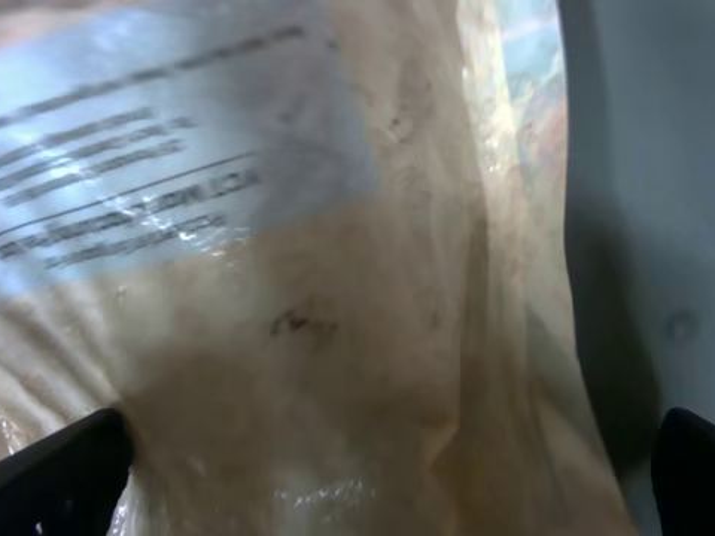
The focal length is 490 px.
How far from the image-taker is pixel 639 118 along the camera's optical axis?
93 millimetres

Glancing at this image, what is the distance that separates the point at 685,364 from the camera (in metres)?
0.10

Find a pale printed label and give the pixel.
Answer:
[113,166]

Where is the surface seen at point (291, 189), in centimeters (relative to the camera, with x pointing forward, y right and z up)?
(8.6, -1.2, 1.4)

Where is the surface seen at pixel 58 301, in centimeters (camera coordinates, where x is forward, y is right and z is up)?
(9.4, -5.8, -0.6)

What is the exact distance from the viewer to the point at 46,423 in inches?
3.85

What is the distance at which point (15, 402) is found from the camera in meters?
0.10

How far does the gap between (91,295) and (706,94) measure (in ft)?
0.41

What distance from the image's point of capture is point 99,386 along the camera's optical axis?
9.5cm

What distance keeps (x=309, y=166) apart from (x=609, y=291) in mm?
65

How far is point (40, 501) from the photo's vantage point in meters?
0.07

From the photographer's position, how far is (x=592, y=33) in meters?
0.09

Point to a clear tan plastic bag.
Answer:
[262, 300]

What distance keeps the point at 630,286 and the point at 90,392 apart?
110 millimetres

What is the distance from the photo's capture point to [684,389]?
9.8 cm
